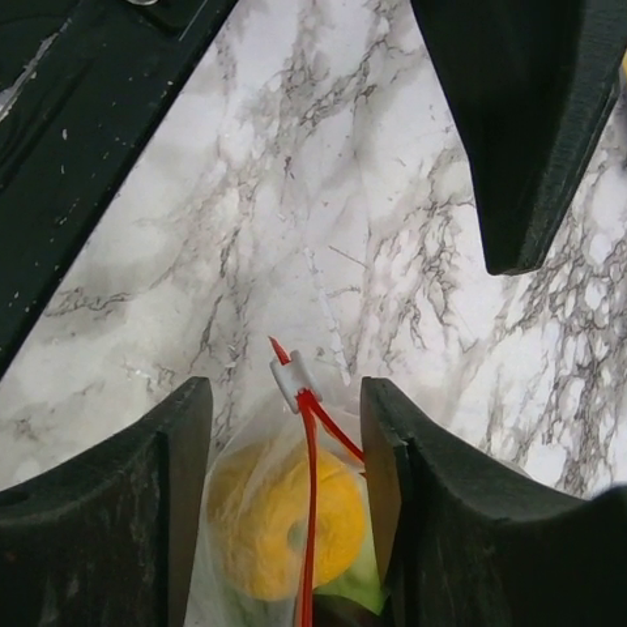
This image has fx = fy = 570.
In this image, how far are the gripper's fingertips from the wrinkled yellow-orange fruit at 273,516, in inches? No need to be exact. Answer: around 3 in
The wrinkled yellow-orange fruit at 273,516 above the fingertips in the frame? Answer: no
